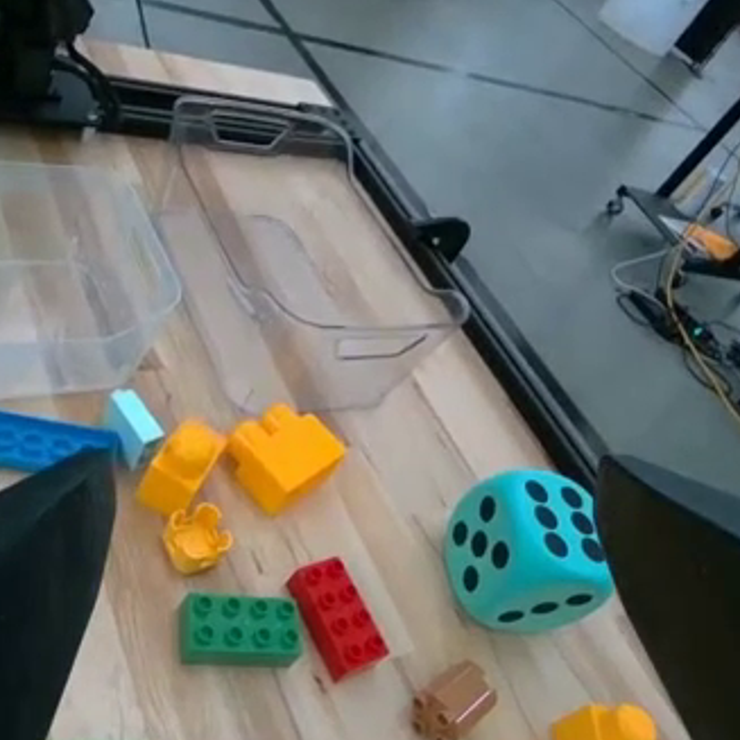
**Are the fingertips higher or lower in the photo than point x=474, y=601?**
Higher

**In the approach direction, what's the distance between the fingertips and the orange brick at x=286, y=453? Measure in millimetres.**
333 millimetres

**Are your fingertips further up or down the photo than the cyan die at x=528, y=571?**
Up

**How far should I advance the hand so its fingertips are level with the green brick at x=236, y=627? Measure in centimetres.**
22.3 centimetres

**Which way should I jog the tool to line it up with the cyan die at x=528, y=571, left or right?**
Right

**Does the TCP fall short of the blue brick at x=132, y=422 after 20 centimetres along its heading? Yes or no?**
Yes

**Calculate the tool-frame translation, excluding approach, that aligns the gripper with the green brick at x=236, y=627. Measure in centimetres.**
3.9 centimetres left, then 22.0 centimetres down

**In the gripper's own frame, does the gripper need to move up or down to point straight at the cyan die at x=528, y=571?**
Down

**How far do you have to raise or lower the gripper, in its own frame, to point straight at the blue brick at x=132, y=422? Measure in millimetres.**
139 millimetres down

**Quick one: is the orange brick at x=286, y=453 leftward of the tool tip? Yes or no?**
Yes

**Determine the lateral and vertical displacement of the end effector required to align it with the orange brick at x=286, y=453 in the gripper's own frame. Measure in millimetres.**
13 millimetres left, then 173 millimetres down

